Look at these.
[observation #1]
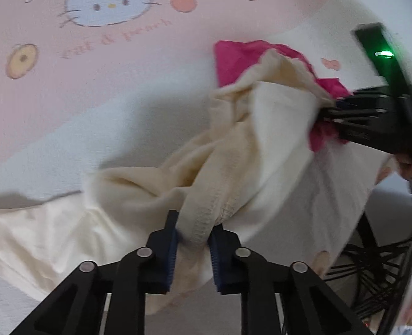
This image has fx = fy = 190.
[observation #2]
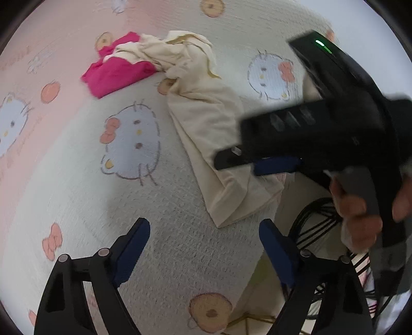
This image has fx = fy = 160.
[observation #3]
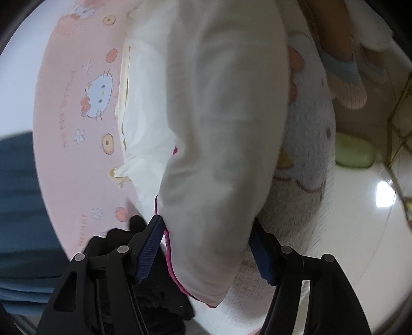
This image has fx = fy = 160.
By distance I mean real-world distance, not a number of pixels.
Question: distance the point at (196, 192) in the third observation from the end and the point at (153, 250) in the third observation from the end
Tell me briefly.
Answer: Around 0.043 m.

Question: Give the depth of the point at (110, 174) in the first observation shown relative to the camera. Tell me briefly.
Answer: Somewhere near 0.158 m.

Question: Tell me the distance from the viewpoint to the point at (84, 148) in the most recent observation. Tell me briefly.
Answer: Maybe 0.434 m.

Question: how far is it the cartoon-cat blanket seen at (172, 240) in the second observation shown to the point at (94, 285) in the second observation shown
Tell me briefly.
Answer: Estimated: 0.110 m.

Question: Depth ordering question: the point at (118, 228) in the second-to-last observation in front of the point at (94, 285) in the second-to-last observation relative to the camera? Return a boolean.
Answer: false

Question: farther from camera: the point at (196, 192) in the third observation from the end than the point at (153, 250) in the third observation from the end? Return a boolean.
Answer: true

